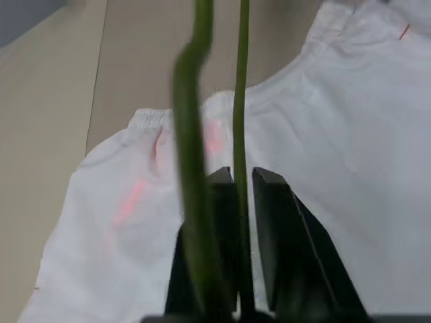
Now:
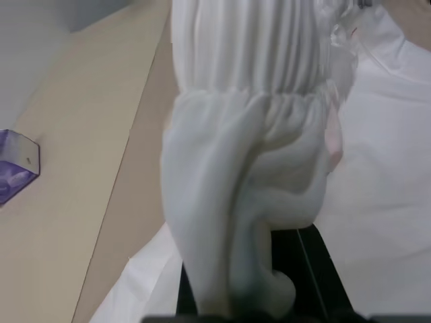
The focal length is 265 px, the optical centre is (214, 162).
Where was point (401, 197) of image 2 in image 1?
[421, 237]
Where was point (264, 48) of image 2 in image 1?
out of view
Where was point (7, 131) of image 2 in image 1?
out of view
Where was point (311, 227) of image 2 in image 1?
on the gripper
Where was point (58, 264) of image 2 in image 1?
out of view
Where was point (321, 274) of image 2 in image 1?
on the gripper
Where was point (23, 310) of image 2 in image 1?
out of view
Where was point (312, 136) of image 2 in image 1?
moved
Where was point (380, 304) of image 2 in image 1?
out of view
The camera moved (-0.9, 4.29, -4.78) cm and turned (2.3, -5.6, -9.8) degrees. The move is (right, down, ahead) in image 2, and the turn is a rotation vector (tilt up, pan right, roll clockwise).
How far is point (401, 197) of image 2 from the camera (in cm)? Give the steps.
In image 1: (421, 237)
Lens distortion: too large to triangulate
Depth ~ 17.6 cm
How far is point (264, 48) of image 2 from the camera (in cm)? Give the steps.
In image 1: out of view, so can't triangulate
Depth ~ 6.4 cm
